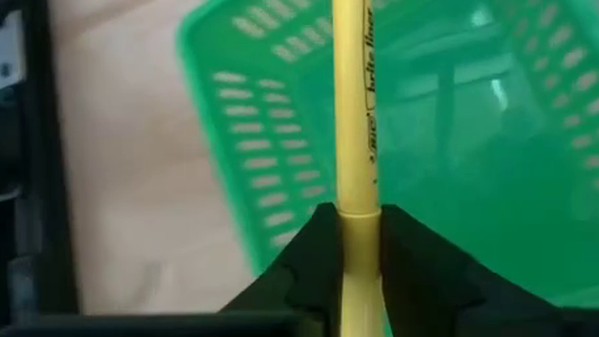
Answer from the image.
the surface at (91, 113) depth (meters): 0.273
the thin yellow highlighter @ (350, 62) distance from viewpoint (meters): 0.093
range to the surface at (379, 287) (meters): 0.101
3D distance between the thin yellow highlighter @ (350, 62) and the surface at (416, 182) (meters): 0.092
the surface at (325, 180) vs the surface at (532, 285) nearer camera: surface at (532, 285)
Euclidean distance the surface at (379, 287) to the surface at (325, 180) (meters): 0.094
